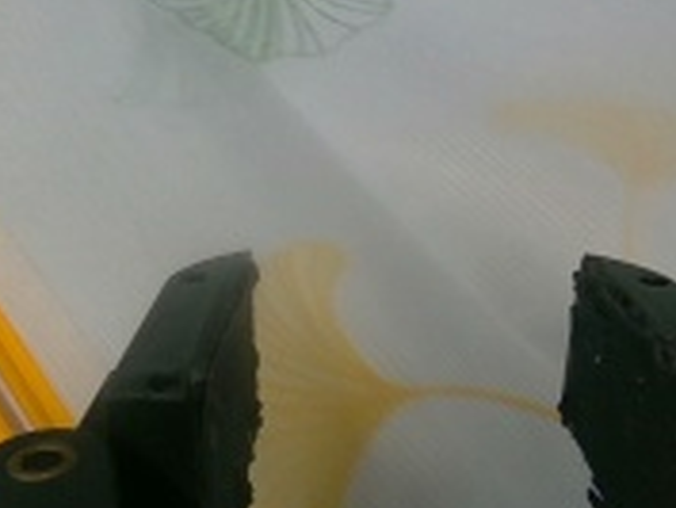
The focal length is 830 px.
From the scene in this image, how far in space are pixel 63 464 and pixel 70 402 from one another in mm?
66

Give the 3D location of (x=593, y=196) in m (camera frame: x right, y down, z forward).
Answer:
(0.047, -0.010, 0.152)

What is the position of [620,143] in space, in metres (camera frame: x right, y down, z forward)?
(0.054, -0.021, 0.159)

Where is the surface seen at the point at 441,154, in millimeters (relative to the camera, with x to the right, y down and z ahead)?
(19, -18, 156)

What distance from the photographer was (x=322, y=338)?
0.137m

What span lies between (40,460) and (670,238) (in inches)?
4.65

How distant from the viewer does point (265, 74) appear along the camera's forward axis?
16.5cm

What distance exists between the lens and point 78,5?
6.77 inches

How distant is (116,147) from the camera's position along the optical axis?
155 millimetres

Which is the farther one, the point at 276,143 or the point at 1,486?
the point at 276,143

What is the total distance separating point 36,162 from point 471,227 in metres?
0.080

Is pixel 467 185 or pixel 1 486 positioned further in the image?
pixel 467 185

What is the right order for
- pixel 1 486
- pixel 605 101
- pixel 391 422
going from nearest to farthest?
pixel 1 486 → pixel 391 422 → pixel 605 101

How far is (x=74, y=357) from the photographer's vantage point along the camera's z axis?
0.134 m

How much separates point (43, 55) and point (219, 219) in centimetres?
5.3

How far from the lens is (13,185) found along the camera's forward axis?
0.492 ft

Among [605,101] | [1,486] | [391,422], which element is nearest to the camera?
[1,486]

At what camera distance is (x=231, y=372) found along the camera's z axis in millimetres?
85

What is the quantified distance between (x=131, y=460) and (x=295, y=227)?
0.081 metres

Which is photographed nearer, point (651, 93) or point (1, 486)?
point (1, 486)

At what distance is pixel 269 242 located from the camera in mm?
146

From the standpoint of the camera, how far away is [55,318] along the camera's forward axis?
0.450 ft

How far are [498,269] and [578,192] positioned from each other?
0.023m
